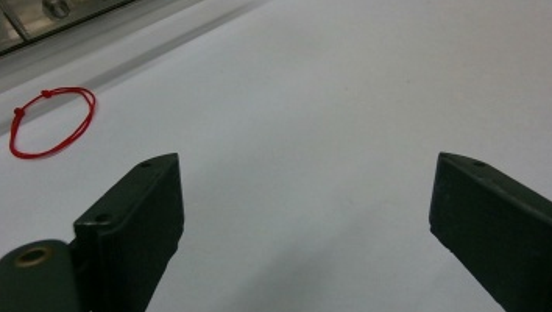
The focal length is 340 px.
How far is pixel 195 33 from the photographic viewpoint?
0.245 m

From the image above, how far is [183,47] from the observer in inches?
9.27

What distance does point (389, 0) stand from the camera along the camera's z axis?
26.4cm

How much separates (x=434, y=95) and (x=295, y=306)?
14.5 centimetres

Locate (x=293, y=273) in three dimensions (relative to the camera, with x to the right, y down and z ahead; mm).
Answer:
(8, 49, 143)

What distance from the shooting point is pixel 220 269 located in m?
0.145

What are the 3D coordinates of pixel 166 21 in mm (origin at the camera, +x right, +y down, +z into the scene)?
(-84, -103, 255)

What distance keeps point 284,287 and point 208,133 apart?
0.303ft

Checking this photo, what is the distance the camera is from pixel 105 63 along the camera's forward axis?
0.751ft

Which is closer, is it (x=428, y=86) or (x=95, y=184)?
(x=95, y=184)

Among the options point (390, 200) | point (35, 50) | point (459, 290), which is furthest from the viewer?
point (35, 50)

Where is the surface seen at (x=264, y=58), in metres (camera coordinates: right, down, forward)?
(-0.008, -0.065, 0.225)

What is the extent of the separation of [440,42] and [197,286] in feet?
0.712

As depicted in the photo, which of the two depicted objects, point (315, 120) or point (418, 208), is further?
point (315, 120)

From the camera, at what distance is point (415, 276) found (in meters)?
0.140

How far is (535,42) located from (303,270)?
22.9cm

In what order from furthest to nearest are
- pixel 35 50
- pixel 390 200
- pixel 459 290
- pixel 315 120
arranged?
pixel 35 50 > pixel 315 120 > pixel 390 200 > pixel 459 290

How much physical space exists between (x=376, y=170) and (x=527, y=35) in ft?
0.565

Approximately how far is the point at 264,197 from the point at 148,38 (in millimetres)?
158

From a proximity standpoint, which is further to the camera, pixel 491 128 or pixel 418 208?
pixel 491 128

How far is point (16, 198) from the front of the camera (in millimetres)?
168

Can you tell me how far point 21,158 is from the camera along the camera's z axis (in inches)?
7.21

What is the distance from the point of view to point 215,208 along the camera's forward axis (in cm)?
16.2
